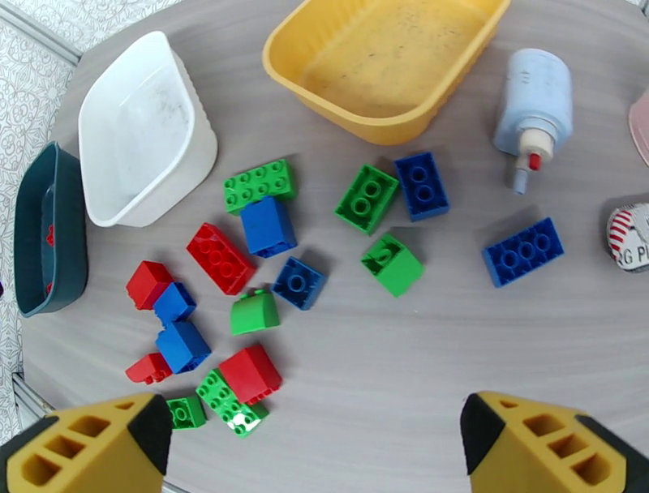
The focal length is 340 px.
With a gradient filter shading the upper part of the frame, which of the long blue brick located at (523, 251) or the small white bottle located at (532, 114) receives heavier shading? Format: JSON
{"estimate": "the small white bottle"}

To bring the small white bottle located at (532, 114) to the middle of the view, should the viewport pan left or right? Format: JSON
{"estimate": "right"}

